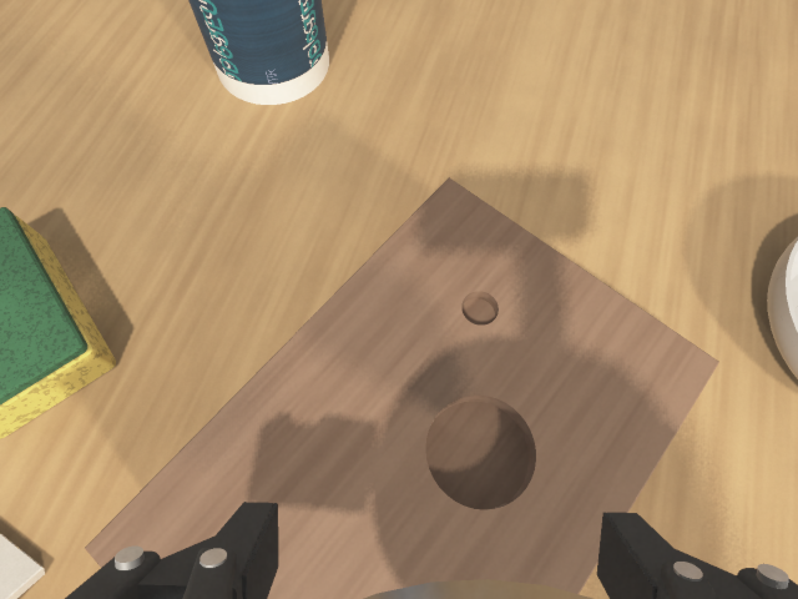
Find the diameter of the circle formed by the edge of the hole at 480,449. roughly 3 centimeters
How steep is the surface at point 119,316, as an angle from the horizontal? roughly 0°
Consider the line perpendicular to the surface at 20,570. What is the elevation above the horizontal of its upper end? roughly 55°
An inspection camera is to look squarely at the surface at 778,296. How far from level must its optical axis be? roughly 5°
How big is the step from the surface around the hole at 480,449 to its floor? roughly 1 centimeter
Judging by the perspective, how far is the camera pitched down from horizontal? roughly 67°
